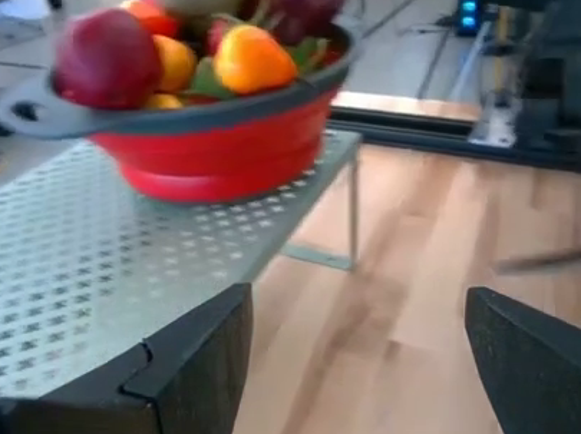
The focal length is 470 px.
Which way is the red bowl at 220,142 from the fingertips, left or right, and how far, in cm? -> About 6.1 cm left, I think.
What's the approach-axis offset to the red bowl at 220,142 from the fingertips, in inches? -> 5.5 in along the approach axis.
